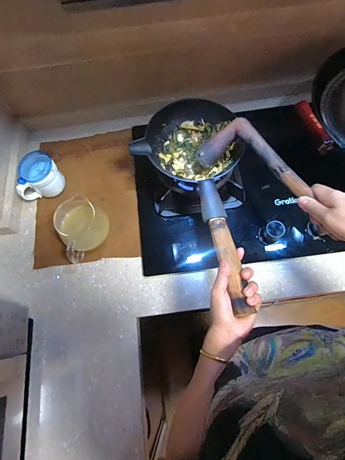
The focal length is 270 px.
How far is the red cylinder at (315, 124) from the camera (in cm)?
53.1
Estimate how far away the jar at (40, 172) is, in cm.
70.2
